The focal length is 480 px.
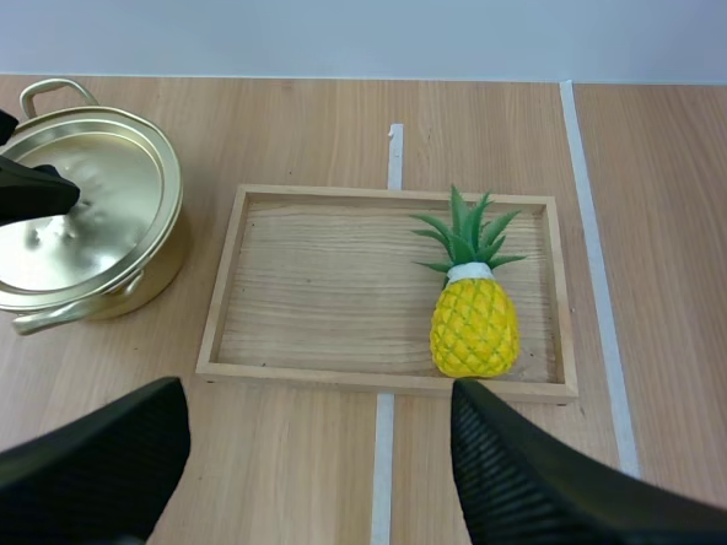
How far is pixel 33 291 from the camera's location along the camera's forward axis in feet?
1.03

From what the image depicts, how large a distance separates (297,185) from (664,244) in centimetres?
31.0

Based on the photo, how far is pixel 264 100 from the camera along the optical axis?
469 millimetres

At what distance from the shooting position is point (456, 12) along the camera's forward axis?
0.40 meters

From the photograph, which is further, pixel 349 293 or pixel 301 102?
pixel 301 102

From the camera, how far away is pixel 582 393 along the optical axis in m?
0.34

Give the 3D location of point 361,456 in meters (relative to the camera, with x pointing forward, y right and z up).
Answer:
(0.326, -0.001, -0.125)

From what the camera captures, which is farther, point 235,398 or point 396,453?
point 235,398

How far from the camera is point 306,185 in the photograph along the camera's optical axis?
16.66 inches

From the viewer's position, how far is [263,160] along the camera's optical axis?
17.25 inches

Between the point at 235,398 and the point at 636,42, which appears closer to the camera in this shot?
the point at 235,398

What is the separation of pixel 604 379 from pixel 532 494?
0.31 m

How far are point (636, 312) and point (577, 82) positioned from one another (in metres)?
0.24

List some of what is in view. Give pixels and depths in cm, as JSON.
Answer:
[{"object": "pineapple", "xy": [474, 314], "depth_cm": 29.5}, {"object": "pot", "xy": [81, 216], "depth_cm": 33.0}, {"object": "tray", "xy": [334, 285], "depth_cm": 37.2}]

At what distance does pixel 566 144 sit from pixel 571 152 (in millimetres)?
10

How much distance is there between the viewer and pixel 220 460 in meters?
0.33

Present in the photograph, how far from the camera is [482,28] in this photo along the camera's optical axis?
0.41 meters

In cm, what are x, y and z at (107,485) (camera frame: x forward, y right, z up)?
(8.5, -4.5, -3.8)
